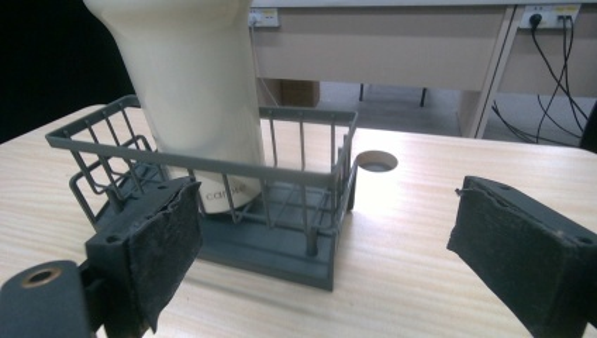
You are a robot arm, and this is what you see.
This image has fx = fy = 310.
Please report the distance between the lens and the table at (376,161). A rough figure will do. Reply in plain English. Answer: The distance from the camera to the table at (376,161) is 383 mm.
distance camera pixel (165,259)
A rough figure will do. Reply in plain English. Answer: Looking through the camera, pixel (165,259) is about 76 mm away.
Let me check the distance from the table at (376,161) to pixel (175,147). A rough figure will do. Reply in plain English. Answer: The distance of the table at (376,161) from pixel (175,147) is about 255 mm.
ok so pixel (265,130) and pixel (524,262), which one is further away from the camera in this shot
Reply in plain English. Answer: From the camera's viewpoint, the farther of pixel (265,130) and pixel (524,262) is pixel (265,130).
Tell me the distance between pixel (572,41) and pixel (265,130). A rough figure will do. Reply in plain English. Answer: distance from pixel (572,41) to pixel (265,130) is roughly 1443 mm
